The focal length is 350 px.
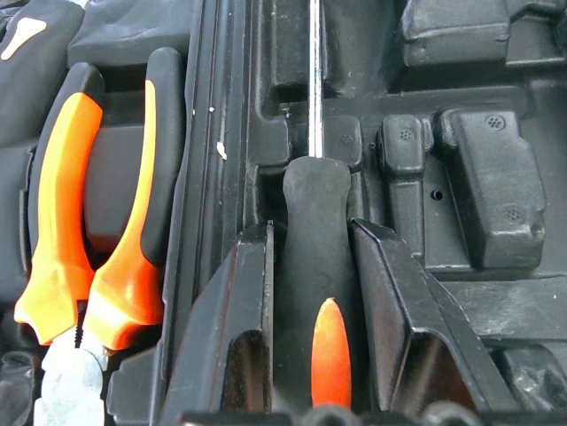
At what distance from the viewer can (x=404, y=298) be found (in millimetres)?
63

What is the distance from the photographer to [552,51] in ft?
0.411

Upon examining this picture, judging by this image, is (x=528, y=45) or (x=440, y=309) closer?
(x=440, y=309)

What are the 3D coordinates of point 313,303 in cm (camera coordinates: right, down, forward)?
(0.7, 2.0, 7.9)

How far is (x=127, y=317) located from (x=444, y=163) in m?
0.111

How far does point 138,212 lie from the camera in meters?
0.111

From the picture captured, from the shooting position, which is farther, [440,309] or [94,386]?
[94,386]

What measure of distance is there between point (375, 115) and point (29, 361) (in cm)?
14.7

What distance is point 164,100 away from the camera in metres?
0.123

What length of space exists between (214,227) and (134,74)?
3.20 inches

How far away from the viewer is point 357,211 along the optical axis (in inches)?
4.37

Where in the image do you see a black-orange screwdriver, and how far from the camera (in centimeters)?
[317, 258], 8.5 centimeters

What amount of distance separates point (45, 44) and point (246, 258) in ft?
0.462

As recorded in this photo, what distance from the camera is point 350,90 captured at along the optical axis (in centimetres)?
13.9

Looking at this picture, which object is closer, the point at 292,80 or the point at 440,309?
the point at 440,309

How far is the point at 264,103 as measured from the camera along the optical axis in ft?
0.416

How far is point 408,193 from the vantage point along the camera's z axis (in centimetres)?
11.0

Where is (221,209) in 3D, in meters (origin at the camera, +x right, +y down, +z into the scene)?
(-0.019, -0.001, 0.109)
